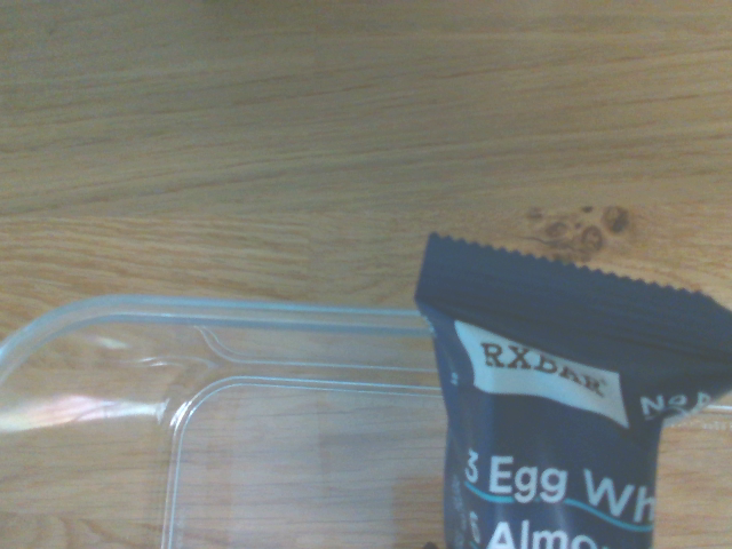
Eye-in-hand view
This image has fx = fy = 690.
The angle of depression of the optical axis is 76 degrees.
